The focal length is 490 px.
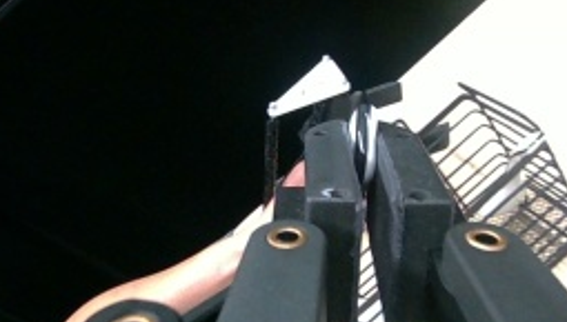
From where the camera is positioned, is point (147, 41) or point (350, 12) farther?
point (350, 12)

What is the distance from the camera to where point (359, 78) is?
1.322m

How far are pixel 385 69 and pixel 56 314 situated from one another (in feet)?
3.602

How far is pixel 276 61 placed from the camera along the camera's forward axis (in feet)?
4.005

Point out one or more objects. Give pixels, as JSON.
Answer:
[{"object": "spoon", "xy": [365, 143]}]

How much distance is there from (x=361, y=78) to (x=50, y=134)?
0.795 meters

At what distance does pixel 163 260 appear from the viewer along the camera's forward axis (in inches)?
57.93

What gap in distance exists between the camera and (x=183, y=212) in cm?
138.7

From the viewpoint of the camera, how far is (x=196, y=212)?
55.16 inches

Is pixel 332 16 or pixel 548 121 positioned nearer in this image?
pixel 548 121

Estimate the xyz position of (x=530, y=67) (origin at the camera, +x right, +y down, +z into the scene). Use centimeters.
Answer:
(25.7, -9.7, 48.3)

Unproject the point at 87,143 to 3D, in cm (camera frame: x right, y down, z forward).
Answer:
(-46.7, -4.5, 118.3)

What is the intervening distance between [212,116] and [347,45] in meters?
0.402

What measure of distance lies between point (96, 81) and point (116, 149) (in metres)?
0.191

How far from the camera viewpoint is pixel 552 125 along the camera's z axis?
0.426 meters

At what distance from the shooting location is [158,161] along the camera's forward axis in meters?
1.269

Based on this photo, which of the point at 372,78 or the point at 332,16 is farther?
the point at 372,78

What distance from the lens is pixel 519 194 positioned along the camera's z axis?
0.371 m
